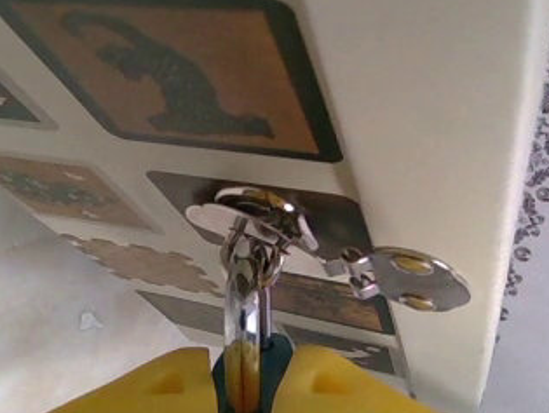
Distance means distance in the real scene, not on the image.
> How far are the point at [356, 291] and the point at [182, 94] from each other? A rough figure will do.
Roughly 0.05 meters.
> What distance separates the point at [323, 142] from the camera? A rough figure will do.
I'd say 0.07 meters.
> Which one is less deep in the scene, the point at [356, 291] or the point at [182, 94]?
The point at [182, 94] is closer.
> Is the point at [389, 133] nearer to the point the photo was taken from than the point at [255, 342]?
yep
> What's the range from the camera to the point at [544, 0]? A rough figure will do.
Roughly 0.04 meters.
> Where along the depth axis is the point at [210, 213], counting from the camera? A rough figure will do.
About 0.09 meters from the camera.
